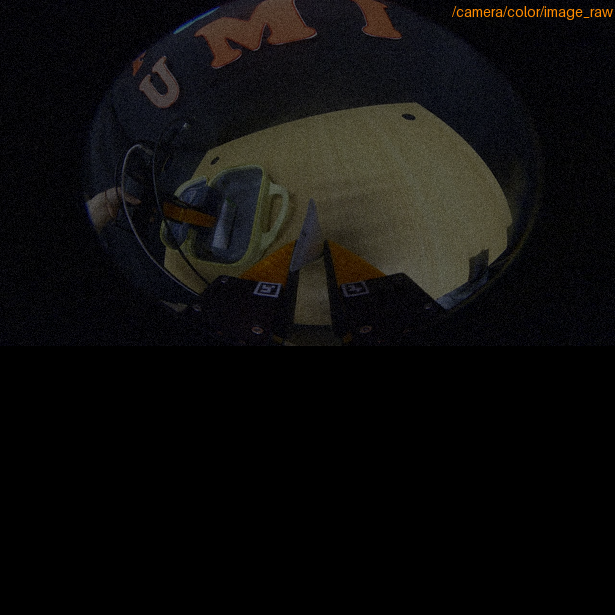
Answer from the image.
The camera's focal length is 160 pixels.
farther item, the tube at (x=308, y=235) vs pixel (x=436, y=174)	pixel (x=436, y=174)
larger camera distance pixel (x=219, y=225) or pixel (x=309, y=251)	pixel (x=219, y=225)
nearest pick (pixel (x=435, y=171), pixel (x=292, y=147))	pixel (x=435, y=171)
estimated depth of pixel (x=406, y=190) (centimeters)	30
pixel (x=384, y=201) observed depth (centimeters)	31
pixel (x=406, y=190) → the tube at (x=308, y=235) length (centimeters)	30
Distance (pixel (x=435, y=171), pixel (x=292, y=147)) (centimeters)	45
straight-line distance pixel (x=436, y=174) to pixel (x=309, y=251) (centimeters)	39
